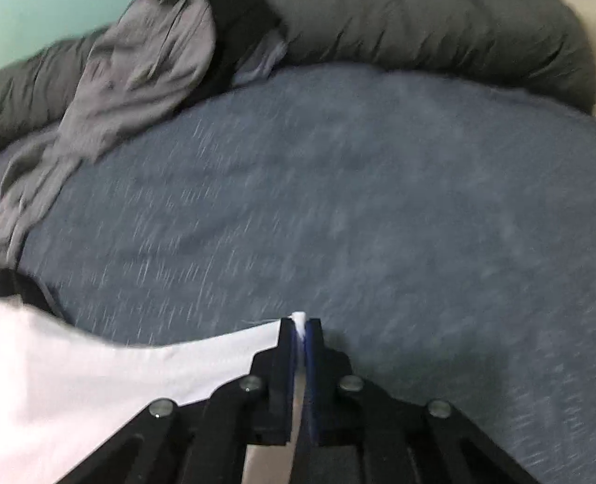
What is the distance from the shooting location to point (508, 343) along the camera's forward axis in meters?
0.129

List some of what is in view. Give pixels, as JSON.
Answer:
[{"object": "long dark grey rolled duvet", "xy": [439, 22]}]

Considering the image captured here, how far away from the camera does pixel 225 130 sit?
293mm

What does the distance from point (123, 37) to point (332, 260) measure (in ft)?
1.630

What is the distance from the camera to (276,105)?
1.064 ft

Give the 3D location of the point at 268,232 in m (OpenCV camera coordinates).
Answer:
(-0.020, -0.006, 0.195)

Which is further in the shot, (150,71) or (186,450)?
(150,71)

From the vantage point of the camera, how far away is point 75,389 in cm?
11.7

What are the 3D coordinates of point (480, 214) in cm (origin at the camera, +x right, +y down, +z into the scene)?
(14.5, -2.3, 19.4)

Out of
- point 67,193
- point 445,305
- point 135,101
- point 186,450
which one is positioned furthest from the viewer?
point 135,101

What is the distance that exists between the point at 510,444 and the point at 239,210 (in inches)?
9.27

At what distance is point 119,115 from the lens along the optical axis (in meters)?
0.319

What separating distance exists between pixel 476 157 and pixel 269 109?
23.7 centimetres

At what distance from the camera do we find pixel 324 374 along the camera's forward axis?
0.286ft

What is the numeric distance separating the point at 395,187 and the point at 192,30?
38.2 cm

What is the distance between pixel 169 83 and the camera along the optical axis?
33.6cm

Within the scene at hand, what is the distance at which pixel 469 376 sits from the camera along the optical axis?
0.399 feet

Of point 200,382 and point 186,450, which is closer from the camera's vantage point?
point 186,450
